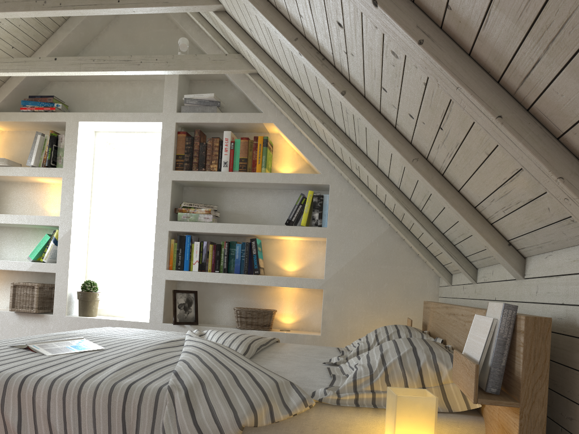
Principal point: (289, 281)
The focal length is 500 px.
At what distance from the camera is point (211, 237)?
342cm

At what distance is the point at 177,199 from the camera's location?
3.37 metres

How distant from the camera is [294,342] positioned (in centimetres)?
310

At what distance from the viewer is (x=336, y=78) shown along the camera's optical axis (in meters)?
1.40

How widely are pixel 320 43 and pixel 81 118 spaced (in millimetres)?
2569

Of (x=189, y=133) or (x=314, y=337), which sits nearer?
(x=314, y=337)

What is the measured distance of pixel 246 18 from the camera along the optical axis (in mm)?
1867

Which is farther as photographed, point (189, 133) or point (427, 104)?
point (189, 133)

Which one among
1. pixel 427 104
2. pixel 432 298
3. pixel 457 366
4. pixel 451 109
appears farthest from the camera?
pixel 432 298

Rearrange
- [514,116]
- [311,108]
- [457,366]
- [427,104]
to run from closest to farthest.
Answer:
[514,116]
[427,104]
[457,366]
[311,108]

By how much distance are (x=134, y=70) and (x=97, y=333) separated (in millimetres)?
1468

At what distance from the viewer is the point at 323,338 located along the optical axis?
3.07 metres

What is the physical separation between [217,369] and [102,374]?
329 millimetres

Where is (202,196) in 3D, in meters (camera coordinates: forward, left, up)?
(3.43, 0.60, 0.59)

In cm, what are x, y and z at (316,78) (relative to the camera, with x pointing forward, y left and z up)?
(169, -9, 69)

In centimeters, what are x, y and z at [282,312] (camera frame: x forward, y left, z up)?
(332, 4, -20)

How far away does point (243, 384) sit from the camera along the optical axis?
128 cm

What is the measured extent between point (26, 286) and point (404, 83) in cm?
311

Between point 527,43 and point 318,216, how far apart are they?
251 centimetres

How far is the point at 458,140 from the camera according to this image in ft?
3.47

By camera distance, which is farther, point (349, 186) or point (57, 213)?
point (57, 213)

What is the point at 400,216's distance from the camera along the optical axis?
7.98ft

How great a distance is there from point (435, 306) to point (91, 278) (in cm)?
245
